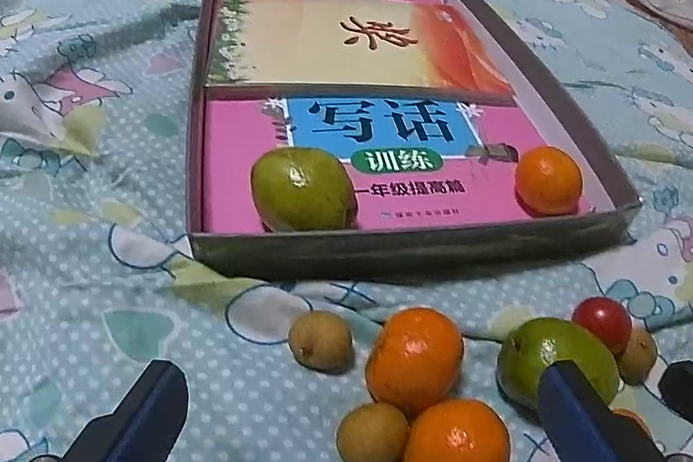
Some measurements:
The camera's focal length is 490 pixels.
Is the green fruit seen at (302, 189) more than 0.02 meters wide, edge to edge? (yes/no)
yes

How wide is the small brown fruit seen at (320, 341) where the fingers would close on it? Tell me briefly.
Approximately 0.025 meters.

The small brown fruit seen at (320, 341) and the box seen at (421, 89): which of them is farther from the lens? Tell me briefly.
The box, by depth.

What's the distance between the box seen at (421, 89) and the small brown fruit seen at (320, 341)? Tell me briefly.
That's roughly 0.191 meters.

